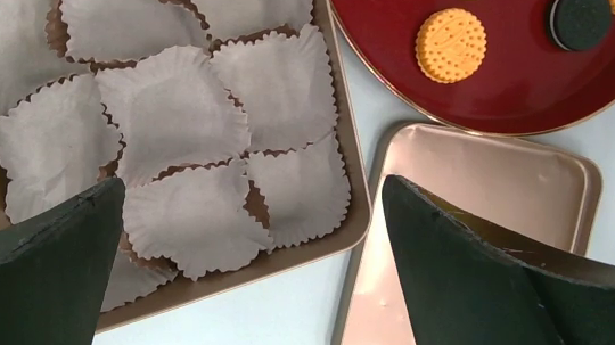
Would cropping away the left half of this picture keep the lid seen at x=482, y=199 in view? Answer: yes
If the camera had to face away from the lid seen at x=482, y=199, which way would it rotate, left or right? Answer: left
